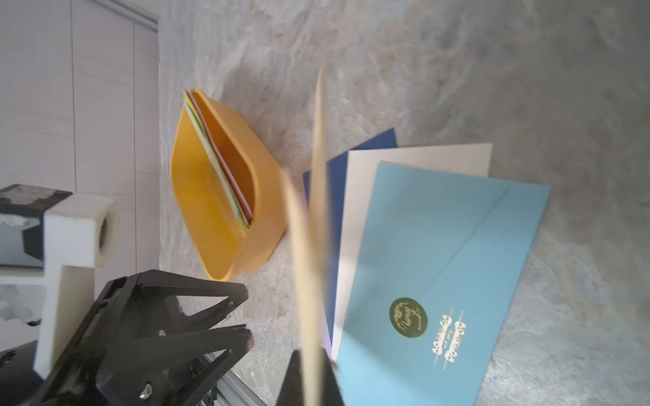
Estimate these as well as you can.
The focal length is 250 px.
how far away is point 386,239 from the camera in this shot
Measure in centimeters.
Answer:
It's 22.4 centimeters away.
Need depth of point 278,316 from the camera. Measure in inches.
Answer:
About 12.5 inches from the camera.
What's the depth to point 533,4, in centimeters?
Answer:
I'd estimate 17.0 centimeters.
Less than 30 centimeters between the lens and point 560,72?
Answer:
Yes
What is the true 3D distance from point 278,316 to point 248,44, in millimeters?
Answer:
I get 370 millimeters.
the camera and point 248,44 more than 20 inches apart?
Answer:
No
